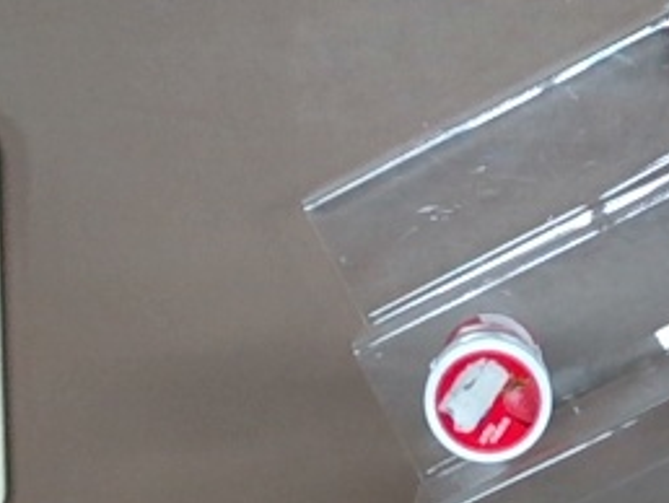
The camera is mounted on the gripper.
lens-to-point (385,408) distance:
590mm.
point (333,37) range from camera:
573mm.
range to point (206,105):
589mm.
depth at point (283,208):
588mm.
